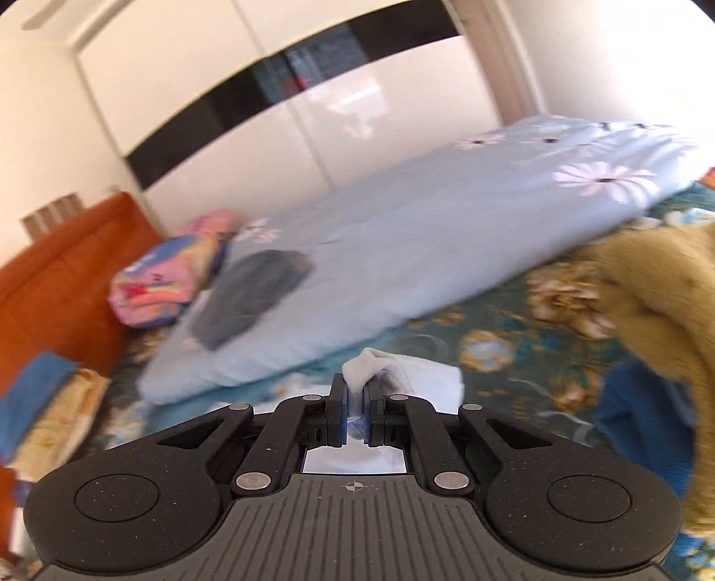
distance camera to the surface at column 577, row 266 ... 425 millimeters
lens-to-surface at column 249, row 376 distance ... 596 millimeters
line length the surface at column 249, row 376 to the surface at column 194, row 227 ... 1140 millimeters
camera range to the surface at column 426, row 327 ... 492 millimeters
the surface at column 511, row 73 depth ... 2502 millimeters
